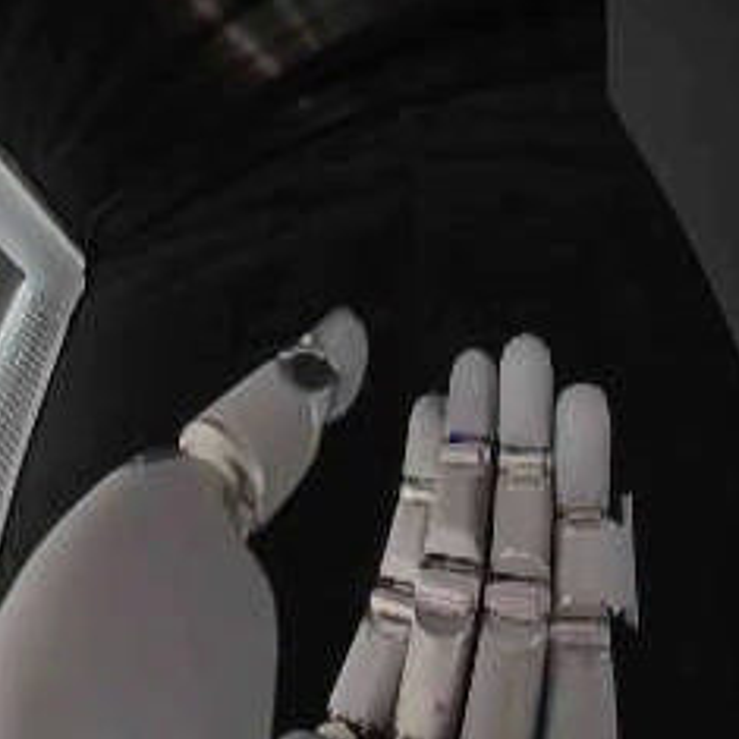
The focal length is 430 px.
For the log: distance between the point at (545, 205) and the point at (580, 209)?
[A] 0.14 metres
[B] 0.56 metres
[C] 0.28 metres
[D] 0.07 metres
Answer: D
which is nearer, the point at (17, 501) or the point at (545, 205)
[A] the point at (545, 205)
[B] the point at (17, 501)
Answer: A
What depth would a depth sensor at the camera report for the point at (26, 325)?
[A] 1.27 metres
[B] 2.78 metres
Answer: A
